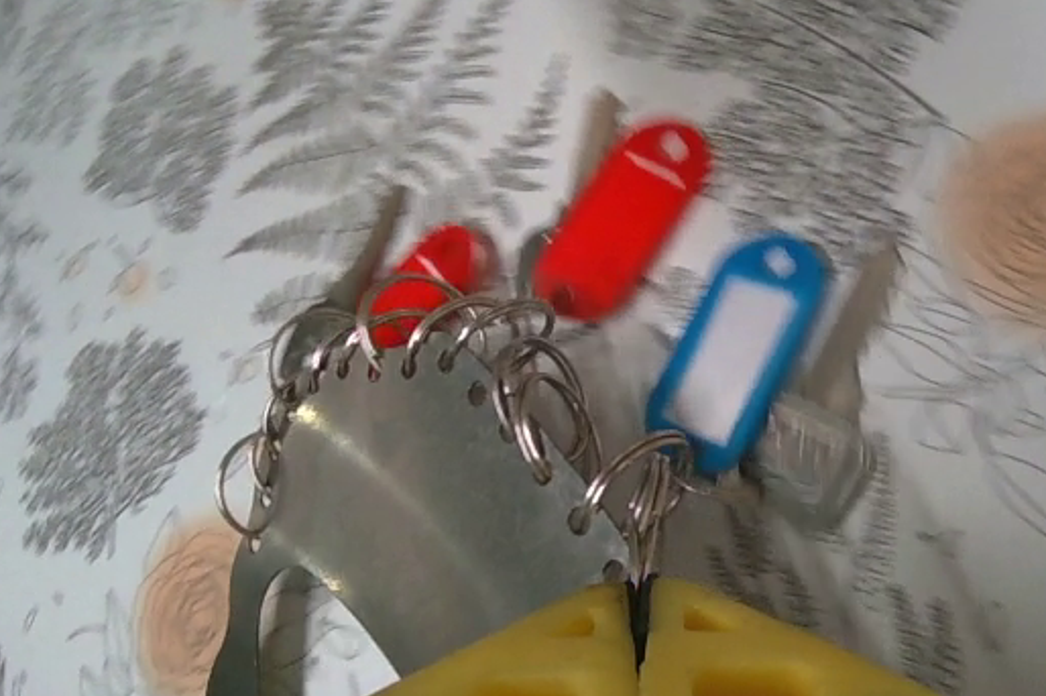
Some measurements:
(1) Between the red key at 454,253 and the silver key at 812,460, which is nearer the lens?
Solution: The silver key
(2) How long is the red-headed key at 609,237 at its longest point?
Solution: About 4.7 centimetres
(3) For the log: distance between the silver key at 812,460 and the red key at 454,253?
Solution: About 8.9 centimetres
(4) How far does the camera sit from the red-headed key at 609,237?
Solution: About 16.1 centimetres
